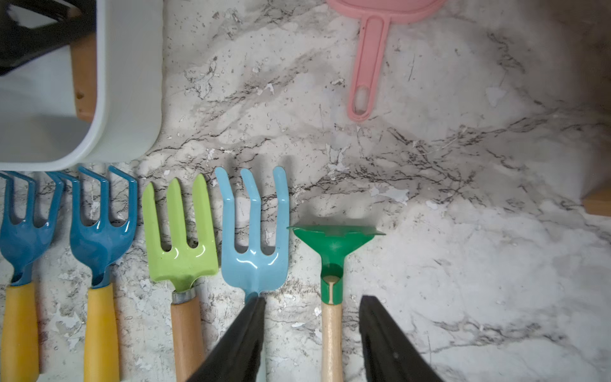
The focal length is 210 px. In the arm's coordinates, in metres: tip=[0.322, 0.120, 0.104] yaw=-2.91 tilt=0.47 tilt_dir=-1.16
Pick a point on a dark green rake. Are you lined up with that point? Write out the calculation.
Dark green rake: pixel (333, 244)
Spot straight below the gripper: (317, 253)
Offset right in the image ≈ 0.013 m
Offset up in the image ≈ 0.008 m
Image right, in the arm's axes = (cos(yaw), sin(yaw)) = (cos(-2.91), sin(-2.91)) = (-0.973, -0.230)
Image up, in the arm's axes = (-sin(yaw), cos(yaw)) = (0.230, -0.973)
Move = offset right × image right + offset up × image up = 0.013 × (-0.973, -0.230) + 0.008 × (0.230, -0.973) = (-0.011, -0.011) m
Target = tip + move = (0.322, 0.120) + (-0.011, -0.011) = (0.311, 0.109) m
Length of the move = √((-0.011)² + (-0.011)²) = 0.016 m
Lined up (within 0.02 m)? 0.016 < 0.02, so yes
